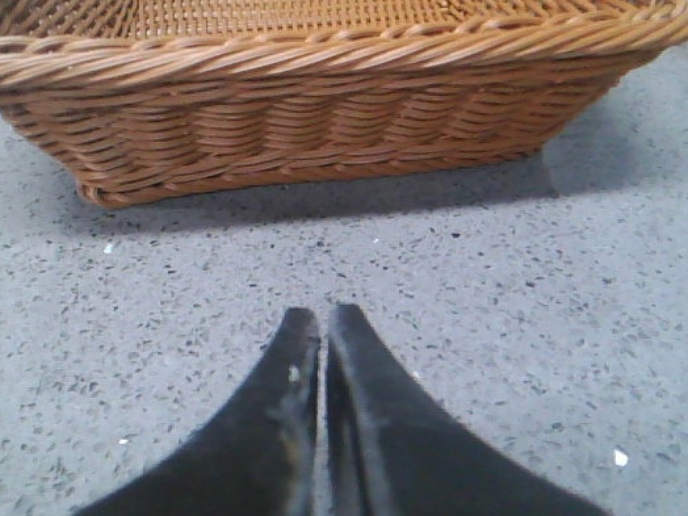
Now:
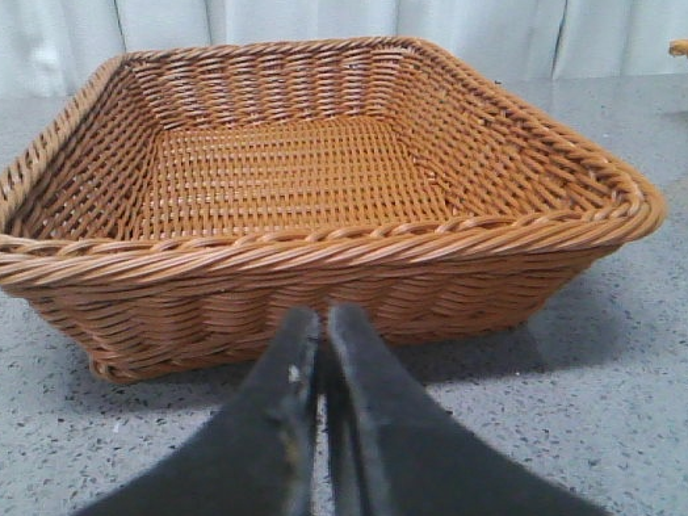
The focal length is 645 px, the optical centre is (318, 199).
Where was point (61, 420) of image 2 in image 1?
[49, 242]
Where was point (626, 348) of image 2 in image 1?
[648, 174]
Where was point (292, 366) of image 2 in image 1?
on the gripper
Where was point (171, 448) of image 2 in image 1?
[166, 268]
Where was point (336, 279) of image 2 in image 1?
[340, 89]
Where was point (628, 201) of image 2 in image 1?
[671, 3]
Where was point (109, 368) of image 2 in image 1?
[98, 191]
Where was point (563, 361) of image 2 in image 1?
[580, 187]
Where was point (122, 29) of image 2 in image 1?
out of view
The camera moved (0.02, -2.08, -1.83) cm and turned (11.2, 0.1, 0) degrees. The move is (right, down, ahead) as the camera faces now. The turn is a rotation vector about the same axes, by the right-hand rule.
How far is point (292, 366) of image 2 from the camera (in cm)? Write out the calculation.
In image 1: it moves with the camera, so can't triangulate
Depth ≈ 8.7 cm
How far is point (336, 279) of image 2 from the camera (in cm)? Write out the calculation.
In image 1: (340, 89)
Lens distortion: small
Without the rotation = (340, 89) rotated by (-11.2, -0.1, 0) degrees = (339, 216)
Parallax in y = 216 − 279 = -63 px
Pixels from centre = 216 − 199 = 17 px
Depth = (focal length × move down − pixels from centre × move ahead) ÷ parallax = (645 × (-2.08) − 17 × (-1.83)) ÷ (-63) = (-1341.6 − (-31.11)) ÷ (-63) = -1310.49 ÷ (-63) = 20.8 cm
